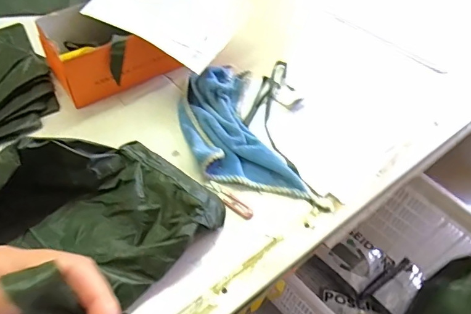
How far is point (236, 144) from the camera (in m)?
0.722
